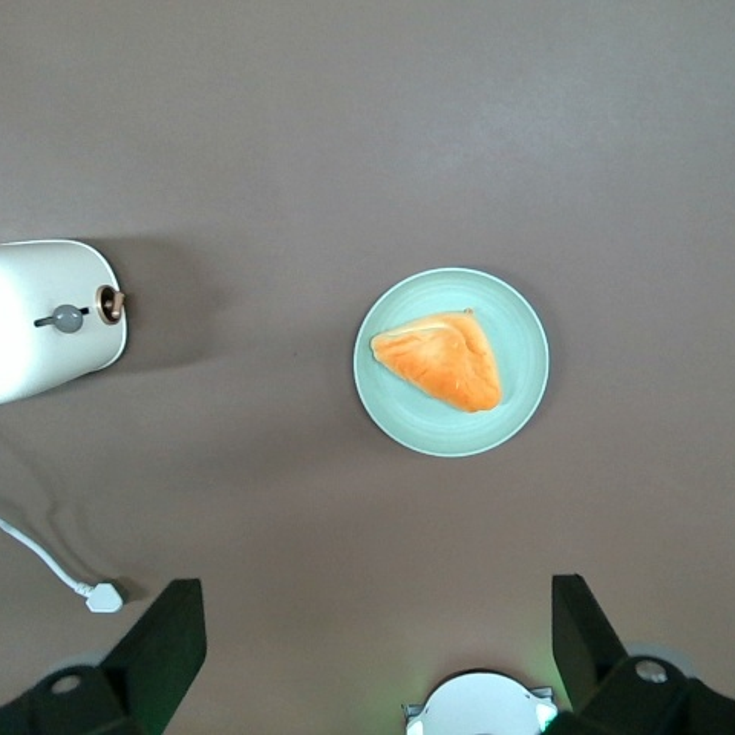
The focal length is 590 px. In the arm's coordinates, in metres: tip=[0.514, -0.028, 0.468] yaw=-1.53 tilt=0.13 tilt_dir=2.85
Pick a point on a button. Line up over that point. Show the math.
Button: at (68, 319)
Going straight down, the gripper lands at: (430, 308)
Error right in the image ≈ -0.298 m
Error up in the image ≈ 0.017 m
Image right, in the arm's axes = (cos(yaw), sin(yaw)) = (cos(-1.53), sin(-1.53)) = (0.041, -0.999)
Image up, in the arm's axes = (-sin(yaw), cos(yaw)) = (0.999, 0.041)
Move = error right * image right + error up * image up = -0.298 * (0.041, -0.999) + 0.017 * (0.999, 0.041) = (0.005, 0.298) m
New position = tip + move = (0.514, -0.028) + (0.005, 0.298) = (0.519, 0.270) m
Length of the move = sqrt(0.005^2 + 0.298^2) = 0.298 m
Lined up before moving (within 0.02 m)? 0.298 >= 0.02, so no
